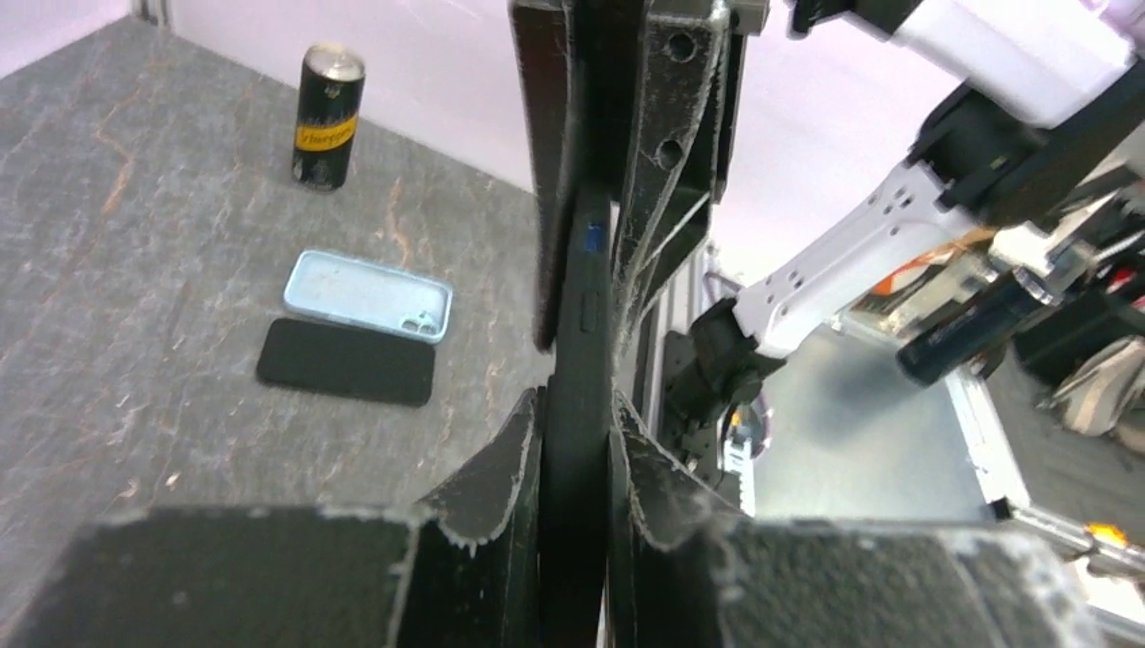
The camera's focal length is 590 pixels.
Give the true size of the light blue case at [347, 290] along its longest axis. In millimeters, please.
~155mm

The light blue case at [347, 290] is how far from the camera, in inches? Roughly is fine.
~23in

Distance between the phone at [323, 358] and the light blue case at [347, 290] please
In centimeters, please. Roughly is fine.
~8cm

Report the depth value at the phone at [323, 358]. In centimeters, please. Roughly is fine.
~52cm

